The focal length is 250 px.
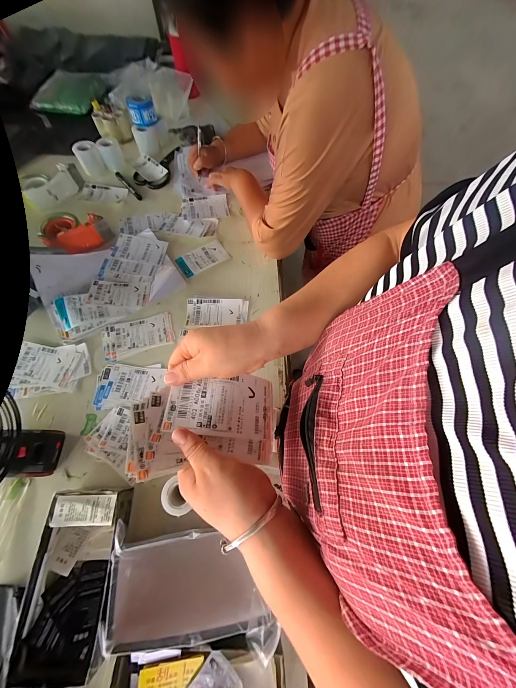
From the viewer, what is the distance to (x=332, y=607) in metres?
0.195

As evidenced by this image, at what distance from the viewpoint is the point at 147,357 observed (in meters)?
0.542

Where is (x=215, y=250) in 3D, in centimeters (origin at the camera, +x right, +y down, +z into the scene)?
(-11.6, -25.6, 67.7)

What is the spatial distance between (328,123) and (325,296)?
36.6cm

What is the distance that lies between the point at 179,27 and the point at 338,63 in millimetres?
465

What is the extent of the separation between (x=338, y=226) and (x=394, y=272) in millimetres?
569

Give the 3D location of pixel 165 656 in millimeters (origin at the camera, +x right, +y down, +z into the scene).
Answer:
(-120, 405, 322)

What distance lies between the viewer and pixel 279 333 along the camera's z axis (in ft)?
0.906

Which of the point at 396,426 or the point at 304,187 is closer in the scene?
the point at 396,426

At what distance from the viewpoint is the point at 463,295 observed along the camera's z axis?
172 mm

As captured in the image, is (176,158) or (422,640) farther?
(176,158)

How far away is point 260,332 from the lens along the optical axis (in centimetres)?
27.3

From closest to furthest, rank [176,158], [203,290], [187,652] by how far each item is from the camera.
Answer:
[187,652], [203,290], [176,158]

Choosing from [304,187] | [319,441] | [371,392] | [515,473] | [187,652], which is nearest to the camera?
[515,473]

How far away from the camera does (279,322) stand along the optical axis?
0.917ft

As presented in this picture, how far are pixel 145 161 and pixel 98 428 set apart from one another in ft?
2.775

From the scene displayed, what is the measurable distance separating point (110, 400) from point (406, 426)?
1.717 feet

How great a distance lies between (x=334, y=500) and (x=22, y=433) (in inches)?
19.18

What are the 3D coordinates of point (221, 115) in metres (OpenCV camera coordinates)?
(-0.124, -0.775, 0.842)

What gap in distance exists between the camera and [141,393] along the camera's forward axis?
0.509 m

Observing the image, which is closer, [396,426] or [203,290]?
[396,426]

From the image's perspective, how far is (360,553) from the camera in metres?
0.168

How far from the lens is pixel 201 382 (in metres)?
0.295
